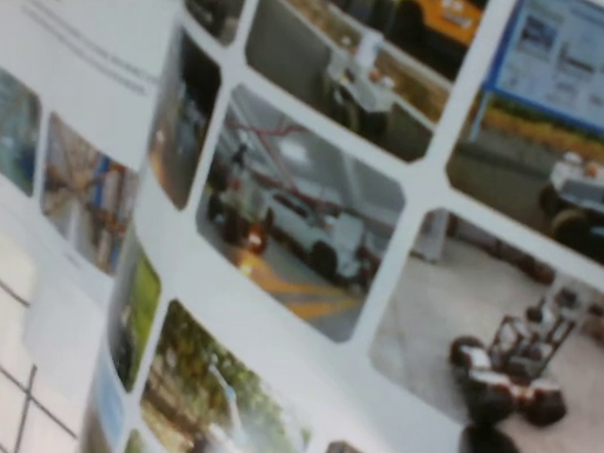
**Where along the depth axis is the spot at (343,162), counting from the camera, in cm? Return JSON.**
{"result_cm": 13}

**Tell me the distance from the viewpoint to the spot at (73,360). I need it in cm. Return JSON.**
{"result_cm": 33}

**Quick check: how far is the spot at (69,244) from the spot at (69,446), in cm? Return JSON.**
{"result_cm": 9}

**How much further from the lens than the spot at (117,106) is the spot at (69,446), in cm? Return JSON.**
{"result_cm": 8}

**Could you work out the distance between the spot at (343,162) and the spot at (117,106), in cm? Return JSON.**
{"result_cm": 17}

